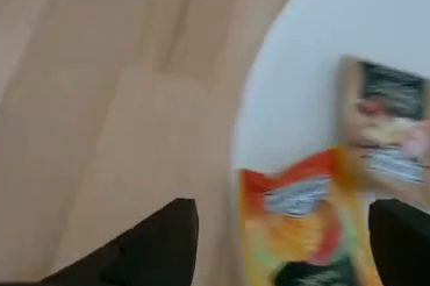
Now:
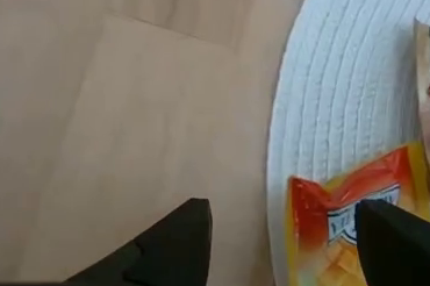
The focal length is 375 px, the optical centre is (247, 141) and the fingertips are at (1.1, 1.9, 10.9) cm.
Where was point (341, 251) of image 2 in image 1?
[282, 222]
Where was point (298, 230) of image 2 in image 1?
[247, 207]
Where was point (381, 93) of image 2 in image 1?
[315, 110]
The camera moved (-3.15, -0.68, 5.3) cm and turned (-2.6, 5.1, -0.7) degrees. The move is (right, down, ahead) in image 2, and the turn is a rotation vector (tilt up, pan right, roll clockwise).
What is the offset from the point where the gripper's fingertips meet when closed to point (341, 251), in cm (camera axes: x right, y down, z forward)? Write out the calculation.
In image 1: (282, 222)
Lens distortion: small
Corrected for the turn = (282, 222) rotated by (2.6, -5.1, 0.7) degrees = (247, 204)
Shift in x = 247 - 341 = -94 px
Pixels from centre = 247 - 247 = 0 px
Depth = (focal length · move right - pixels from centre · move ahead) / shift = (375 · (-3.15) - 0 · 5.3) / (-94) = (-1181.25 - 0) / (-94) = -1181.25 / (-94) = 12.6 cm
Right of the camera = (x - centre x) · depth / focal length = (341 - 247) · 12.6 / 375 = 3.2 cm
Down from the camera = (y - centre y) · depth / focal length = (251 - 141) · 12.6 / 375 = 3.7 cm
From the fingertips = (right, down, depth) - fingertips = (3.2, 3.7, 12.6) - (1.1, 1.9, 10.9) = (2.1, 1.8, 1.7) cm
If I closed now, would that point be between the fingertips? no
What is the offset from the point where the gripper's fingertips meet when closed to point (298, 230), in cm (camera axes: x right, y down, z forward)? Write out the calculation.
In image 1: (247, 207)
Lens distortion: small
Corrected for the turn = (247, 207) rotated by (2.6, -5.1, 0.7) degrees = (213, 190)
Shift in x = 213 - 298 = -85 px
Pixels from centre = 213 - 247 = -34 px
Depth = (focal length · move right - pixels from centre · move ahead) / shift = (375 · (-3.15) - (-34) · 5.3) / (-85) = (-1181.25 - (-180.2)) / (-85) = -1001.05 / (-85) = 11.8 cm
Right of the camera = (x - centre x) · depth / focal length = (298 - 247) · 11.8 / 375 = 1.6 cm
Down from the camera = (y - centre y) · depth / focal length = (230 - 141) · 11.8 / 375 = 2.8 cm
From the fingertips = (right, down, depth) - fingertips = (1.6, 2.8, 11.8) - (1.1, 1.9, 10.9) = (0.5, 0.9, 0.9) cm
If I closed now, would that point be between the fingertips? maybe
